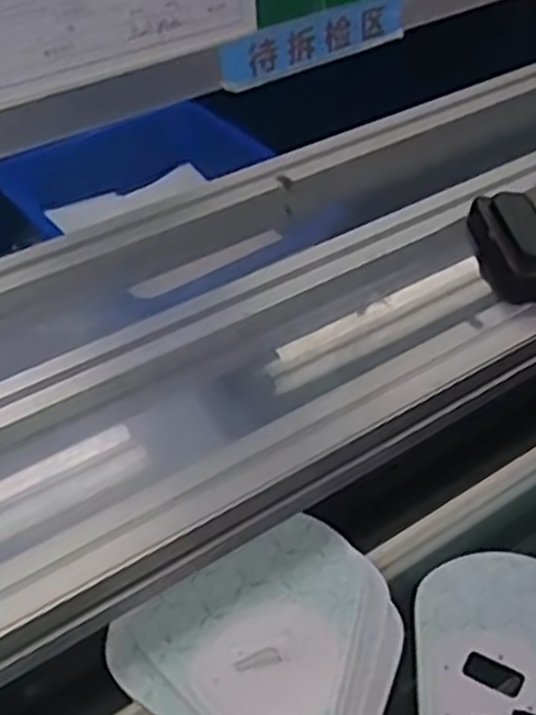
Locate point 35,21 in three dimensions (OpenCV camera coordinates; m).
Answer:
(-0.107, -0.156, 0.423)

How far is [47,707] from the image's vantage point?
97.7cm

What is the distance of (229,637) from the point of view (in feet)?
2.080

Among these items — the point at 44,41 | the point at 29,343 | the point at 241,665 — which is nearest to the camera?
the point at 44,41

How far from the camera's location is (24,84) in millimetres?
436

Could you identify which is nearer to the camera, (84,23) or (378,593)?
(84,23)

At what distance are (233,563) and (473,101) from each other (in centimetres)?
50.7

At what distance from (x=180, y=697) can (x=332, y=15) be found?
458mm

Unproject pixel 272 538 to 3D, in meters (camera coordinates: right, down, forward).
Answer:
(0.005, 0.145, 0.679)

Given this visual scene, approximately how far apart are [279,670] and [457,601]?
202mm

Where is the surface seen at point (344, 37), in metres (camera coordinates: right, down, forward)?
(0.047, -0.190, 0.520)

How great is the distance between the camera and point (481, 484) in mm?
1813

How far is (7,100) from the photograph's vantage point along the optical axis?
0.438m

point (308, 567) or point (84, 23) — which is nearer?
point (84, 23)

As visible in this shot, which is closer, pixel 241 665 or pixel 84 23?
pixel 84 23

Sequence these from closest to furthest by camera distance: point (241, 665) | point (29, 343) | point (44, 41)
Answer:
point (44, 41)
point (241, 665)
point (29, 343)

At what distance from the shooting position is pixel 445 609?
729 millimetres

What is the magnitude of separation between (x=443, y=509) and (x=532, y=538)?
203 millimetres

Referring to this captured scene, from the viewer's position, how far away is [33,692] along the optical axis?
97.6cm

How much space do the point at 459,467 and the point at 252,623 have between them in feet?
4.118

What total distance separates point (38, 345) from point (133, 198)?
0.303 metres

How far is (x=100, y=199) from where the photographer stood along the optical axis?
3.997 feet

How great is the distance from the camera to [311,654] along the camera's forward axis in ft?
2.007
